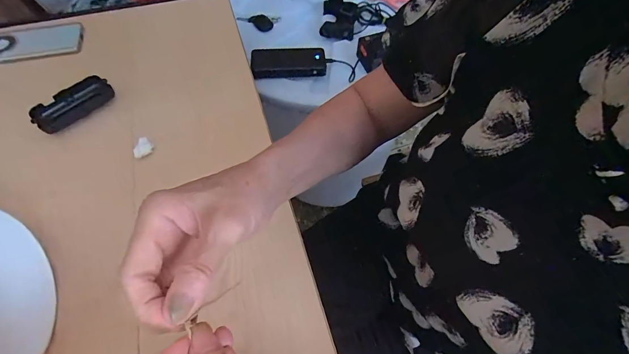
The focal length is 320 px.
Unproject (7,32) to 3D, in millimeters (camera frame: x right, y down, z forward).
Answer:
(-552, -260, 573)

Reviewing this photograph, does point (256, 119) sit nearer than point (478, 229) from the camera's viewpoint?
No

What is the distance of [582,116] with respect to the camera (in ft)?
0.611

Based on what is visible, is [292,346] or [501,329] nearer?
[501,329]

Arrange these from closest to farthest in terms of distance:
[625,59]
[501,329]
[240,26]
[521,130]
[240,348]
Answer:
[625,59]
[521,130]
[501,329]
[240,348]
[240,26]

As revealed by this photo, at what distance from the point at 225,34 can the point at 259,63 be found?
136 millimetres

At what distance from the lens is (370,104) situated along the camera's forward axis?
14.46 inches

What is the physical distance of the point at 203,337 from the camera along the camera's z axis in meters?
0.188

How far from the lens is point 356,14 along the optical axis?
0.763m

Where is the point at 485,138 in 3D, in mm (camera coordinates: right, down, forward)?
(124, -28, 230)

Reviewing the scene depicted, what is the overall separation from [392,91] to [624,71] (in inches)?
8.47

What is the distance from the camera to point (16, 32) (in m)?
0.575

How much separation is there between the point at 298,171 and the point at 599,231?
214 millimetres

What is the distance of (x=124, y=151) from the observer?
546 mm

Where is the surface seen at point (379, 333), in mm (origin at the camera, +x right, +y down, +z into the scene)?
(92, 219, 447)

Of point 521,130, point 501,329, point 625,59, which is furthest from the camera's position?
point 501,329

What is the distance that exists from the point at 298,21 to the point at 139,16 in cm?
36.5

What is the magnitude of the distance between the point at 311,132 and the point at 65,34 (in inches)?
23.30

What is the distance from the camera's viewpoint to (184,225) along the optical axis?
0.215 m

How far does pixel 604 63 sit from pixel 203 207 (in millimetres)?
251

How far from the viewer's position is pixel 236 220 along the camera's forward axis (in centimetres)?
21.0

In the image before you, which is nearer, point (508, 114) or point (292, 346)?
point (508, 114)

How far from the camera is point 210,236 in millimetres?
200
